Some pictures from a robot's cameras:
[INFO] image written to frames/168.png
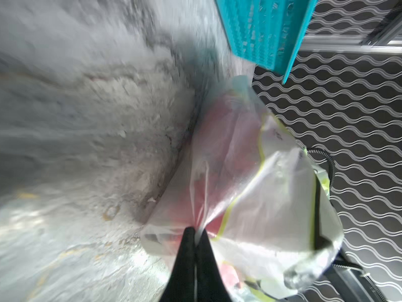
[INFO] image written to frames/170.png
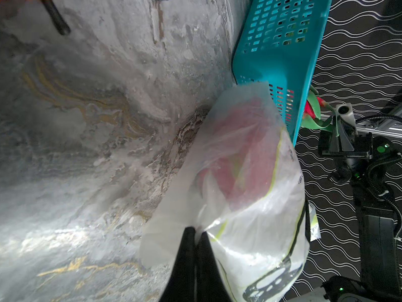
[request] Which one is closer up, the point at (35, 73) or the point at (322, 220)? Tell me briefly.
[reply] Looks like the point at (35, 73).
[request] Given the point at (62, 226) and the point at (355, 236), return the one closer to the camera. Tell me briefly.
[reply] Closer: the point at (62, 226)
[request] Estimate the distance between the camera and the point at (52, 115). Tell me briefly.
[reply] 0.083 m.
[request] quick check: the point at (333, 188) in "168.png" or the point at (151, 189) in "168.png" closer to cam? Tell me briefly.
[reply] The point at (151, 189) in "168.png", it seems.
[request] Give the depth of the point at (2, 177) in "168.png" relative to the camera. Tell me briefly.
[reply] 0.065 m or so.
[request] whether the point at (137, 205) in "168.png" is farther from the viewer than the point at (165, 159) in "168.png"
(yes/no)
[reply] no
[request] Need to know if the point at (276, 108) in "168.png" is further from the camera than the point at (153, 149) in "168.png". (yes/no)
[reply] yes
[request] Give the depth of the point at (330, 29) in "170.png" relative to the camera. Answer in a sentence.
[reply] It's 0.444 m away.
